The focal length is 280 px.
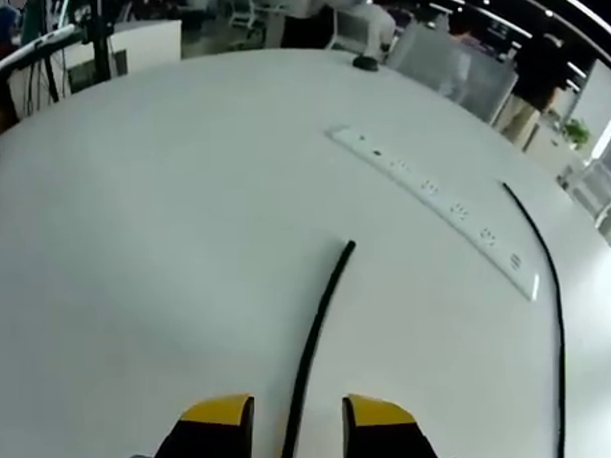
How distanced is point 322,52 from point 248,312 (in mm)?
863

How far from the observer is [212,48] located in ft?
11.296

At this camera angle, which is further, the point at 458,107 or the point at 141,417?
the point at 458,107

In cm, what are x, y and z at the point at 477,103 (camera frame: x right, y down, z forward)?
(55.2, -42.1, 72.3)

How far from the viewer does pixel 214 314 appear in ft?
0.499

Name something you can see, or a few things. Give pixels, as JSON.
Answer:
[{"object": "cable", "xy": [316, 330]}]

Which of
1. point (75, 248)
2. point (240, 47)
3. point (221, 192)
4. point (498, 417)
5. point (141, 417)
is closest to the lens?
point (141, 417)

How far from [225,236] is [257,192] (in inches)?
2.16

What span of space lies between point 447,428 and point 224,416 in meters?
0.138

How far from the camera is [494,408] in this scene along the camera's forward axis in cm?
13.5

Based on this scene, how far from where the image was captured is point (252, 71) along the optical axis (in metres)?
0.488

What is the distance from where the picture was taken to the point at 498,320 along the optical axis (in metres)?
0.189

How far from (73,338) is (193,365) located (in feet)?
0.267

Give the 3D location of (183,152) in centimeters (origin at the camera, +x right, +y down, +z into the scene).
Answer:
(-12.1, -8.0, 25.8)

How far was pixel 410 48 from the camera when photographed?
2.742ft

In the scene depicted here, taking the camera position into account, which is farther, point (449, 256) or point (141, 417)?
point (449, 256)

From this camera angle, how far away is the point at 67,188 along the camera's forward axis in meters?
0.199

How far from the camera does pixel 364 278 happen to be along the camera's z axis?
0.630ft
